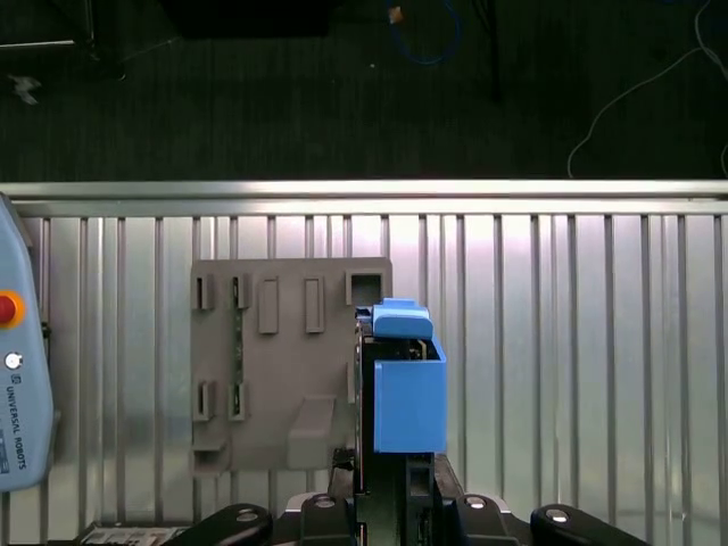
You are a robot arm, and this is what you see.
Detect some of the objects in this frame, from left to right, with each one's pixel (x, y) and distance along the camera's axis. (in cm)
1. gray plastic fixture board: [273, 340]; 45.8 cm
2. blue cable: [396, 34]; 130.3 cm

